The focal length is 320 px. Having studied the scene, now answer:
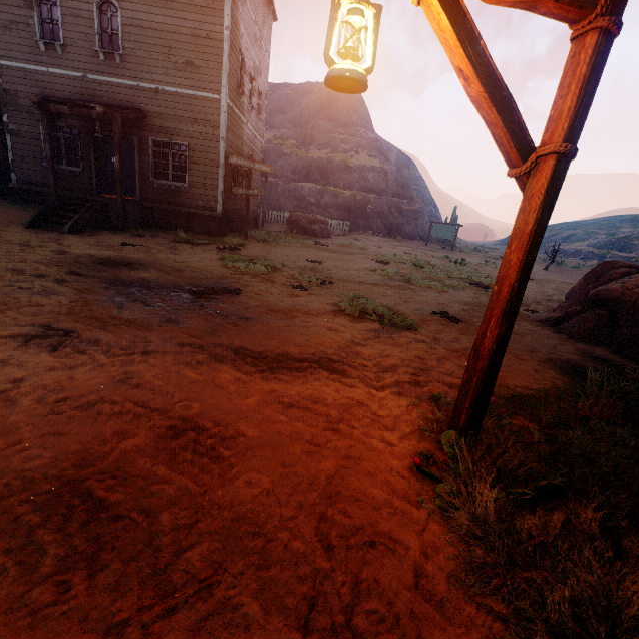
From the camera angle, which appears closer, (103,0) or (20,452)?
(20,452)

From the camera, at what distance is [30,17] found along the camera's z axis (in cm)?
1090

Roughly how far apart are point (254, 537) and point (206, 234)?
43.2 feet

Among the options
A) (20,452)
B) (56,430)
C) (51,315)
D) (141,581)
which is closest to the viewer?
(141,581)

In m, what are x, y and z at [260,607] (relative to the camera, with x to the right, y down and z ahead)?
(-0.27, 1.30, 1.45)

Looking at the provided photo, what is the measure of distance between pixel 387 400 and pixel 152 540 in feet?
7.35

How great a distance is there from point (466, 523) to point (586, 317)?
22.3 feet

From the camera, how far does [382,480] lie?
7.37 ft

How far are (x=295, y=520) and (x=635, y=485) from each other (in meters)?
2.54

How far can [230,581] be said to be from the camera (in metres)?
1.52

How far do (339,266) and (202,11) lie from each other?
31.9ft

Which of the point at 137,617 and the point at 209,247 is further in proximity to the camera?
the point at 209,247

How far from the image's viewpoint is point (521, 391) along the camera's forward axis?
384 centimetres

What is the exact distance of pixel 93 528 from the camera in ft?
5.50

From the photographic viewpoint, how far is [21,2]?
35.3ft

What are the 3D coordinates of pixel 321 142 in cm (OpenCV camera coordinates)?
(26, -2220, 4030)

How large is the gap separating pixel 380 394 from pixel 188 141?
41.9ft

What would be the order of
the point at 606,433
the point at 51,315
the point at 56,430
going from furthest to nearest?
the point at 51,315, the point at 606,433, the point at 56,430

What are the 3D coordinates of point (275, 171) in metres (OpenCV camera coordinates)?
(-4.77, -16.08, 34.73)

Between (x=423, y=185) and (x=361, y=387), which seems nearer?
(x=361, y=387)

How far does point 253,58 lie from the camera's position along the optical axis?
14.6 meters

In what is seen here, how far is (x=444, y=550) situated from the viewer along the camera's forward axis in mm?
1815

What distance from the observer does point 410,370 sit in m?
3.99
